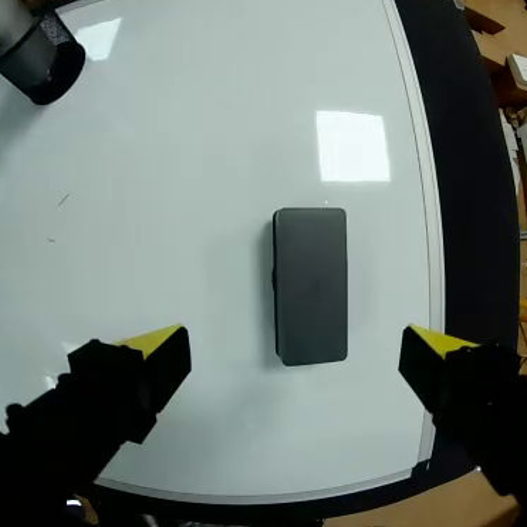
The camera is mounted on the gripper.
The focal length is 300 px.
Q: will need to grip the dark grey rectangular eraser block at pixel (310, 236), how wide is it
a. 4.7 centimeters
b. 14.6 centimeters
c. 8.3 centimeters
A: a.
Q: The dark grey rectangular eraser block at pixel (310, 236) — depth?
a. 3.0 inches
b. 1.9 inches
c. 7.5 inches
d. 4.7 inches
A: c.
